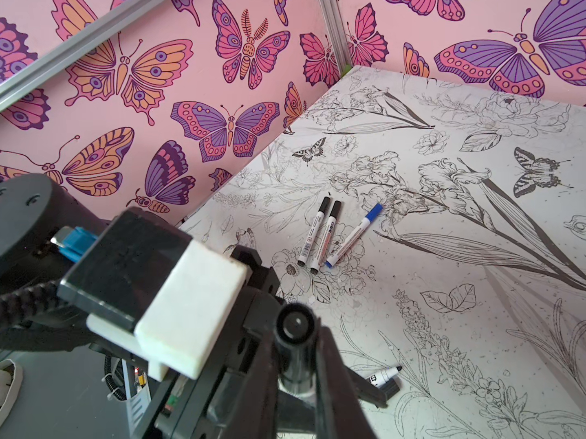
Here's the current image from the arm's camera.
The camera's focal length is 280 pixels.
Project the fingertip-to-pen at (373, 214) vector onto the approach axis: how long is it? (in centimeters) Return JSON.
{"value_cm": 34.4}
Would you say the pen at (373, 214) is left or right of the gripper? Return JSON.
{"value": "right"}
